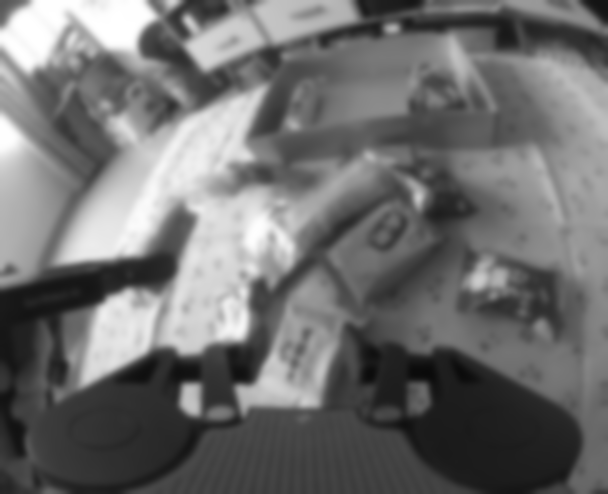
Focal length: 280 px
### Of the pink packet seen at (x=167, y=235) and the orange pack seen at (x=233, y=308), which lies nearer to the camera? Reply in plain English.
The pink packet is nearer.

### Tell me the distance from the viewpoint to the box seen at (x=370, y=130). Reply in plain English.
It's roughly 0.232 metres from the lens.

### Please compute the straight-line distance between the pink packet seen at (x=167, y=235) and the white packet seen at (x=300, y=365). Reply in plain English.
roughly 0.125 metres

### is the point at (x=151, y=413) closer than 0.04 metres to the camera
no

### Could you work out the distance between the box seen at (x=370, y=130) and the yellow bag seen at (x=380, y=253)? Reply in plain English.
Best guess: 0.119 metres.

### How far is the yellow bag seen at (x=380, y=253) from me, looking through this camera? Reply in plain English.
0.194 metres.

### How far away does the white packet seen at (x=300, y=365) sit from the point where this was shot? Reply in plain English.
0.184 metres.

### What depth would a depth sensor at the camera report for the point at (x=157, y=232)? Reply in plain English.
0.171 metres.

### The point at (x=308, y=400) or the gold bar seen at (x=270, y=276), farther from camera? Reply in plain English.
The more distant is the gold bar seen at (x=270, y=276).

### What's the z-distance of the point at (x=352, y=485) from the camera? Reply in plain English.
Maybe 0.037 metres.

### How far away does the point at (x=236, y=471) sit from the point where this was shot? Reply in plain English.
The depth is 0.040 metres.

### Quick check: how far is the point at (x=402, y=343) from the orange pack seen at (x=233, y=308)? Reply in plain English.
Roughly 0.135 metres.

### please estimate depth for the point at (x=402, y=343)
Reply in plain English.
The camera is 0.180 metres from the point at (x=402, y=343).

